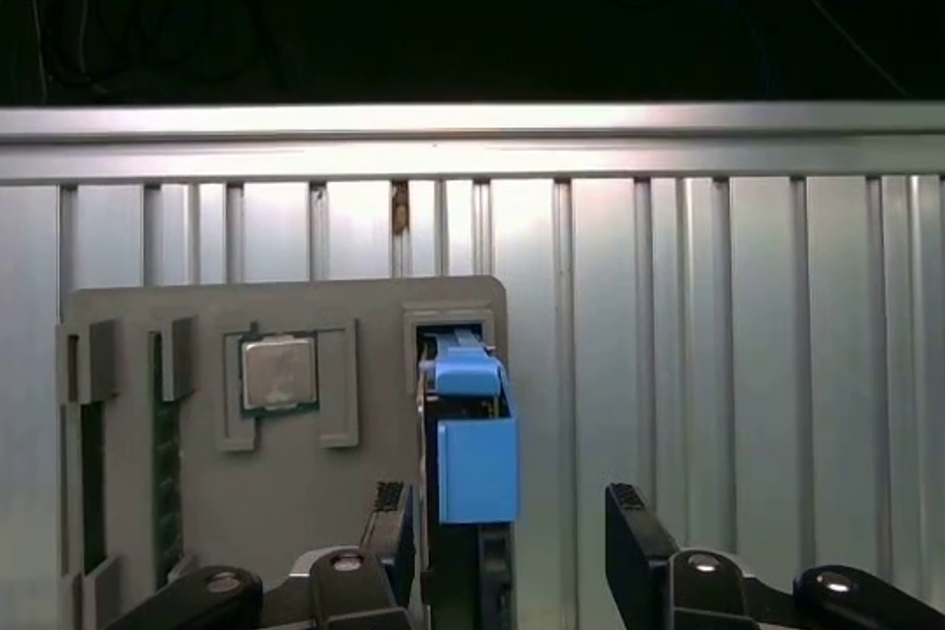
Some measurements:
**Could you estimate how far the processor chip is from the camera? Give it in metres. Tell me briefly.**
The processor chip lies at roughly 0.32m from the camera.

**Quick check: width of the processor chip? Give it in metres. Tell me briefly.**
The processor chip has a width of 0.03m.

